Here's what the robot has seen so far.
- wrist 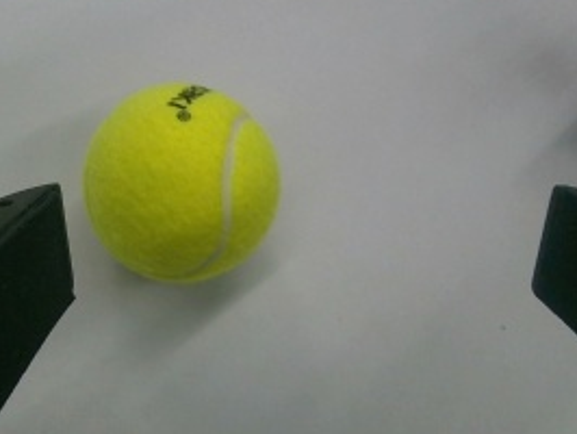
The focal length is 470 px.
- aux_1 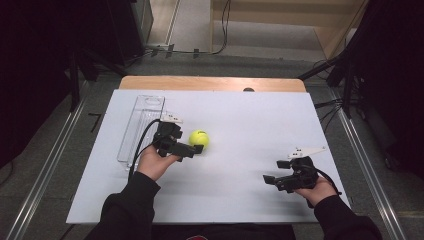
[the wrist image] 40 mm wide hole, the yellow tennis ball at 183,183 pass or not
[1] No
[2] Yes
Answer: 1
